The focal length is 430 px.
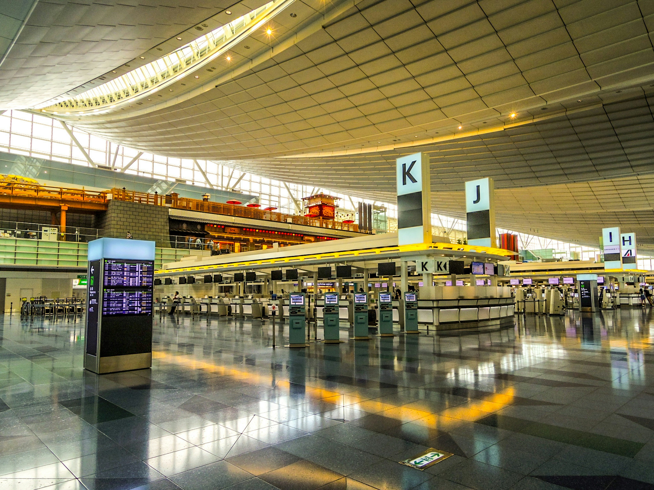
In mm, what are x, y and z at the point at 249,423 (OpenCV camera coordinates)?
(-814, 1878, 4512)

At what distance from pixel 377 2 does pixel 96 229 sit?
27990 mm

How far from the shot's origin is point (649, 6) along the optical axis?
13.6 meters

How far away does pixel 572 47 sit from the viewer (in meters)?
16.0

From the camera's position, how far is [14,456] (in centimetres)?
362

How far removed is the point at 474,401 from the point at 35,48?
1246 cm

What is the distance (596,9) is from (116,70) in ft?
67.5

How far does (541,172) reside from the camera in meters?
30.8

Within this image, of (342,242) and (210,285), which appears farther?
(210,285)

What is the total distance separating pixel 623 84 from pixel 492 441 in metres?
19.8

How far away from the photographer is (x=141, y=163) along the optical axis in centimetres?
4628

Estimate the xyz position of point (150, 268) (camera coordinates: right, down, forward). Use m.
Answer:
(-3.39, 0.44, 8.23)

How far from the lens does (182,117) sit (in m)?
28.0

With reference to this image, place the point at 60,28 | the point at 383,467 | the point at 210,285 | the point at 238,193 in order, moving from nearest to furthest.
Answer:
the point at 383,467 → the point at 60,28 → the point at 210,285 → the point at 238,193

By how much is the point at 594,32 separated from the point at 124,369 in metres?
17.9

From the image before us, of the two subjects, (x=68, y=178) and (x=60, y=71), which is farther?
(x=68, y=178)

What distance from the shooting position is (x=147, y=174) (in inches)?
1841

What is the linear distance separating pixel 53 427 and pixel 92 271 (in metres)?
4.16

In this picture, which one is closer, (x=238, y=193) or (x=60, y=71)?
(x=60, y=71)

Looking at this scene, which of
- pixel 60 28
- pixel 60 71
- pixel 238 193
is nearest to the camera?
pixel 60 28

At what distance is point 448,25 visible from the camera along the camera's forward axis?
1606cm

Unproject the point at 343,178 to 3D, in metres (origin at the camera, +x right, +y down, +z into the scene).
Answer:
(1.51, -6.26, 40.28)

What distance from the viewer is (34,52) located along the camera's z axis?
1091 centimetres
